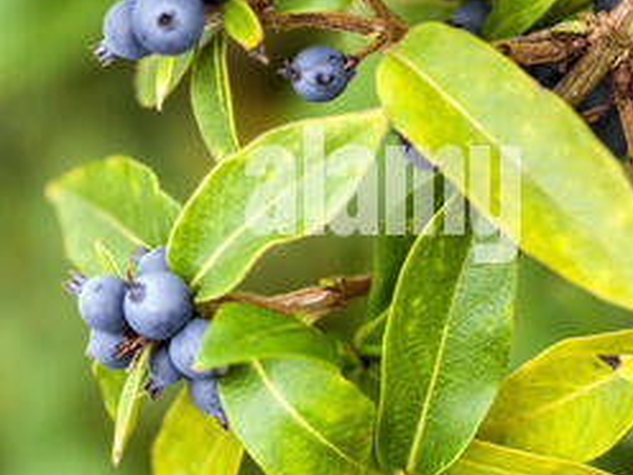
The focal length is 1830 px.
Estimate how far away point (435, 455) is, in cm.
21.3
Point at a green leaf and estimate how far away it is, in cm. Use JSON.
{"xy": [532, 154], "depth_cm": 18.7}
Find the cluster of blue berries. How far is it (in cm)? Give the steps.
Position in the image: (149, 325)
Edge pixels: (80, 274), (225, 422)
Span in pixels = √((225 - 80)² + (422 - 274)²) = 207 px
Physical span ≈ 2.3 cm
Depth = focal length · physical span / span in pixels = 1830 · 2.3 / 207 = 20.3 cm
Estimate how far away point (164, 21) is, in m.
0.194
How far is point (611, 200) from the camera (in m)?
0.182
